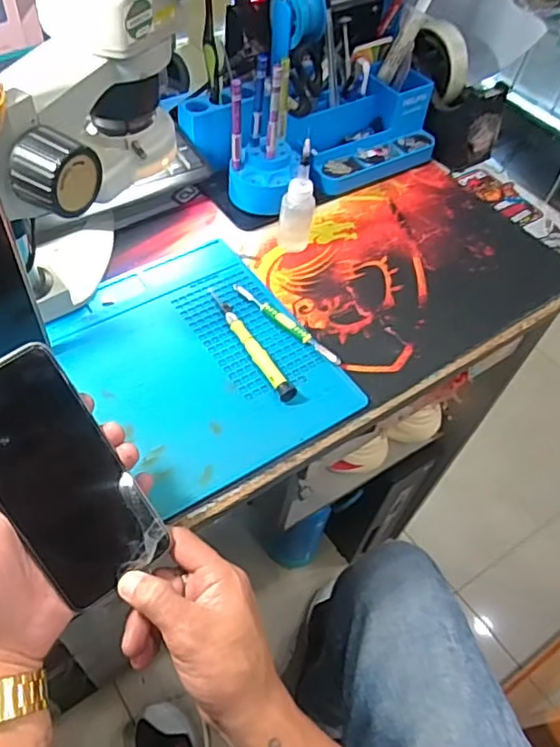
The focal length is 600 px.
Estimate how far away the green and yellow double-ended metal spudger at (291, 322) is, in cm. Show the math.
Edge pixels: (234, 284), (341, 363)
Physical size across the line of sight ≈ 11.6 cm
Apparent size = √((341 − 234)² + (363 − 284)²) = 133 px
Distance = focal length × physical size ÷ apparent size = 600 × 11.6 ÷ 133 = 52.3 cm
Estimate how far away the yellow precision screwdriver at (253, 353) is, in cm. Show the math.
Edge pixels: (212, 291), (292, 400)
Physical size across the line of sight ≈ 11.4 cm
Apparent size = √((292 − 212)² + (400 − 291)²) = 135 px
Distance = focal length × physical size ÷ apparent size = 600 × 11.4 ÷ 135 = 50.7 cm
